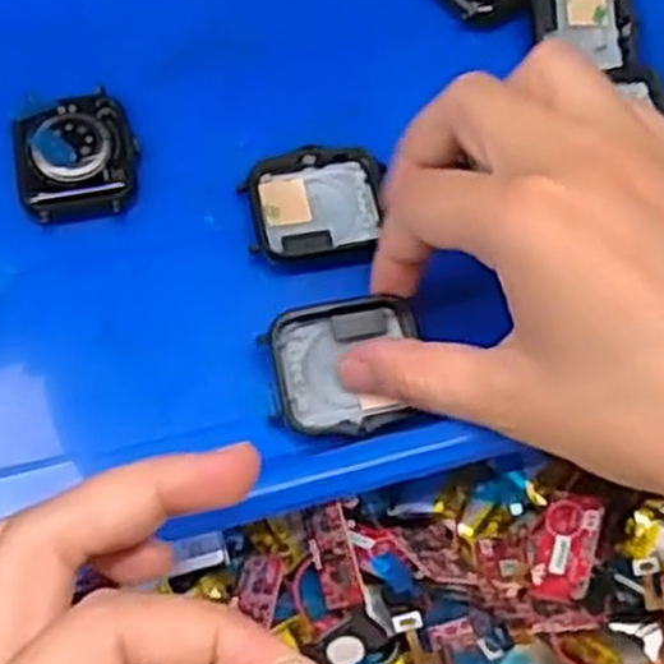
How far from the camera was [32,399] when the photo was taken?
0.942ft

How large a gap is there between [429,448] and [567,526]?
0.139ft

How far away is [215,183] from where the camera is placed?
31.5 centimetres

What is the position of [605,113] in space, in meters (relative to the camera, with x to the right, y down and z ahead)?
(0.071, -0.057, 0.257)

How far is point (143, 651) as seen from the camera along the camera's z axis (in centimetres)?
18.4

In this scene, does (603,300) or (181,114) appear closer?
(603,300)

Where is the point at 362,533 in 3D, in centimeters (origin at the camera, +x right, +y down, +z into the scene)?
(0.8, 5.4, 27.6)

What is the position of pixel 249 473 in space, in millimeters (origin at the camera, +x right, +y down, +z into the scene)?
(-18, 29, 214)

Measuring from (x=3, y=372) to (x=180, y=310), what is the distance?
5.5 cm

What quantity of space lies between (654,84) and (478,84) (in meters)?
0.104

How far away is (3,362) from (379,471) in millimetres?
113

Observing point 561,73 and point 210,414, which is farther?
point 210,414

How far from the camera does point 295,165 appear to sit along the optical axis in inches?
12.33

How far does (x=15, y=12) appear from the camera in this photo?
0.333 m

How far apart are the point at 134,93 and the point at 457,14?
4.67 inches

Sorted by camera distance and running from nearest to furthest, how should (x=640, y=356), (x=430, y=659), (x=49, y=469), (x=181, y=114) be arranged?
1. (x=640, y=356)
2. (x=430, y=659)
3. (x=49, y=469)
4. (x=181, y=114)

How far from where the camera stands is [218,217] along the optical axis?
31.1 centimetres

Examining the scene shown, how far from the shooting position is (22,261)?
295 millimetres

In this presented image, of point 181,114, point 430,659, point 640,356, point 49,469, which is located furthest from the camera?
point 181,114

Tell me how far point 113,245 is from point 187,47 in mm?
79

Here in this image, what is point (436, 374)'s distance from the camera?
264 millimetres

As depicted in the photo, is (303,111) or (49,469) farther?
(303,111)

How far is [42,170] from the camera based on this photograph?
29.9 centimetres
